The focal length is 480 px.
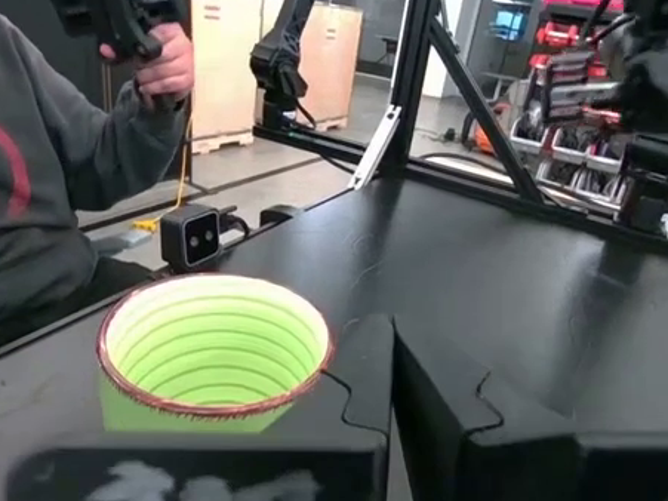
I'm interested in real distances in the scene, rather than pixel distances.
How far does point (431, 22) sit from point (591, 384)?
1.701 feet

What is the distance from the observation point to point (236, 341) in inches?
8.93

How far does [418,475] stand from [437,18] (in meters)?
0.688

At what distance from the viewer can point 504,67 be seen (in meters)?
4.183

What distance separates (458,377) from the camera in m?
0.072

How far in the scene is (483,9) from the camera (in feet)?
13.566

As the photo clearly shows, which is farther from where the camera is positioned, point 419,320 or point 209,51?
point 209,51

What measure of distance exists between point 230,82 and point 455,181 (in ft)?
9.429

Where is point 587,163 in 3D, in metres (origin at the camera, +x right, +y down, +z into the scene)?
(1.035, -0.354, 1.925)

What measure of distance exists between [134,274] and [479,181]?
58.9 cm

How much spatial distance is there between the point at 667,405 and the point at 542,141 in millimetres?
1936

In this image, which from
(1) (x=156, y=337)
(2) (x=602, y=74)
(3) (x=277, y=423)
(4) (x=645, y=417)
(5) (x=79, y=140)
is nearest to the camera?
(3) (x=277, y=423)

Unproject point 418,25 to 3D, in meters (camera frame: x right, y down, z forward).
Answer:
(0.119, -0.316, 0.668)

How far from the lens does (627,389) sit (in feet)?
1.161

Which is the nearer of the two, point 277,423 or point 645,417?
point 277,423

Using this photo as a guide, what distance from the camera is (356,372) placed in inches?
2.89

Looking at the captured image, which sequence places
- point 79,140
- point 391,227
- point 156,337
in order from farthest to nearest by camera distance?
point 79,140 → point 391,227 → point 156,337

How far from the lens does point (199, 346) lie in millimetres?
222

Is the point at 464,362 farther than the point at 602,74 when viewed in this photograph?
No

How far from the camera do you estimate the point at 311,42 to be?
3.502 m

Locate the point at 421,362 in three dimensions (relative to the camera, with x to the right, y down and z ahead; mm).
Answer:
(14, 18, 78)

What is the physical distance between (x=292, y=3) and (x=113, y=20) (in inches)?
16.67

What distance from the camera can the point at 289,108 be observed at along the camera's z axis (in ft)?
2.800
